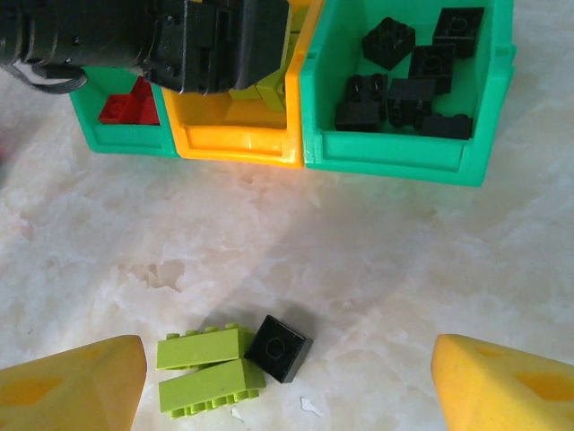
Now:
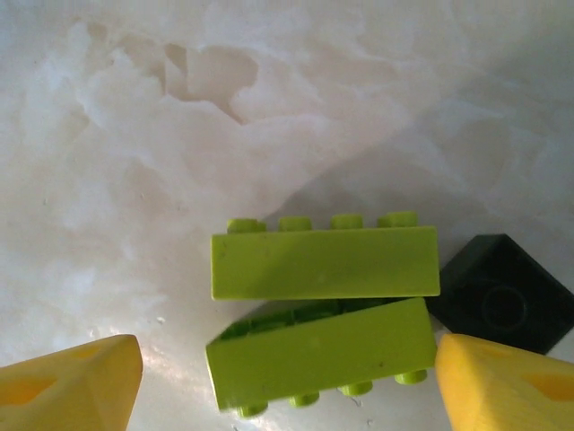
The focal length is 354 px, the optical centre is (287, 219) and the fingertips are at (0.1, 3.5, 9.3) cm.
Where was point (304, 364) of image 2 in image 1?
[193, 390]
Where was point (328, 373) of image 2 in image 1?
[202, 393]
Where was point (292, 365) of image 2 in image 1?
[188, 391]
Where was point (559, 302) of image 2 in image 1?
[294, 338]
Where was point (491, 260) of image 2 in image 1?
[264, 329]
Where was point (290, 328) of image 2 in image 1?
[190, 374]
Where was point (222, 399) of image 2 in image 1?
[163, 408]
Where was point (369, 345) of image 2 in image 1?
[217, 380]
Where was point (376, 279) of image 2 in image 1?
[216, 352]
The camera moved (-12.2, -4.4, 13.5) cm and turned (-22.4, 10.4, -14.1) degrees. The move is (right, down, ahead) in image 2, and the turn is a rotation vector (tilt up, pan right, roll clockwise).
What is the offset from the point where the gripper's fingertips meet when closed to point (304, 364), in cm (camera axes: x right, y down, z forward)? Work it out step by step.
Same point in image 1: (193, 390)
Lens distortion: small
Without the rotation = (193, 390) rotated by (22.4, -10.4, 14.1) degrees = (110, 213)
Shift in x = 110 - 304 = -194 px
Pixels from centre = 110 - 287 = -177 px
Depth = (focal length * move right - pixels from centre * move ahead) / shift = (354 * (-12.2) - (-177) * 13.5) / (-194) = (-4318.8 - (-2389.5)) / (-194) = -1929.3 / (-194) = 9.9 cm
Right of the camera = (x - centre x) * depth / focal length = (304 - 287) * 9.9 / 354 = 0.5 cm
Down from the camera = (y - centre y) * depth / focal length = (364 - 219) * 9.9 / 354 = 4.1 cm
Offset = (right, down, depth) - fingertips = (0.5, 4.1, 9.9) - (0.1, 3.5, 9.3) = (0.4, 0.6, 0.6) cm
Between the fingers? yes
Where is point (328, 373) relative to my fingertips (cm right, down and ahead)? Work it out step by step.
Same point in image 1: (202, 393)
Lens distortion: small
Without the rotation = (202, 393) rotated by (22.4, -10.4, 14.1) degrees = (119, 217)
Shift in x = 119 - 328 = -209 px
Pixels from centre = 119 - 287 = -168 px
Depth = (focal length * move right - pixels from centre * move ahead) / shift = (354 * (-12.2) - (-168) * 13.5) / (-209) = (-4318.8 - (-2268)) / (-209) = -2050.8 / (-209) = 9.8 cm
Right of the camera = (x - centre x) * depth / focal length = (328 - 287) * 9.8 / 354 = 1.1 cm
Down from the camera = (y - centre y) * depth / focal length = (373 - 219) * 9.8 / 354 = 4.3 cm
Offset = (right, down, depth) - fingertips = (1.1, 4.3, 9.8) - (0.1, 3.5, 9.3) = (1.0, 0.8, 0.5) cm
Between the fingers? yes
